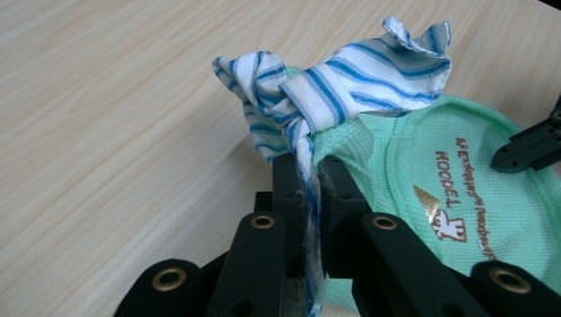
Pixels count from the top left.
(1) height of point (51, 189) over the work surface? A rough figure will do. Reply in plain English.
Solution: Point (51, 189) is 0 millimetres above the work surface.
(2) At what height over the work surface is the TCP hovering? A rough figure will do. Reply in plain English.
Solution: The fingertips are 80 millimetres off the work surface.
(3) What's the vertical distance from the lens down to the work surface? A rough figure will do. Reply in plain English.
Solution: The camera is 184 millimetres above the work surface.
